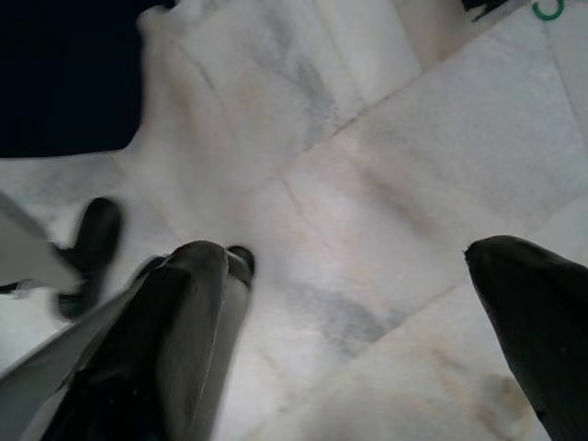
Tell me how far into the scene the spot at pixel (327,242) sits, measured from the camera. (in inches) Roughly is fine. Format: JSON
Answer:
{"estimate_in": 24}
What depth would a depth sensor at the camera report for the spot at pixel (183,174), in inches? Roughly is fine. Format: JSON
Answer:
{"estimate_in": 24}
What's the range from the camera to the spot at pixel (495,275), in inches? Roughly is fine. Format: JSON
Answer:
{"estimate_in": 3}
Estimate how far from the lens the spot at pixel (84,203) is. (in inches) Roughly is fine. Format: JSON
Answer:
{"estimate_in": 24}
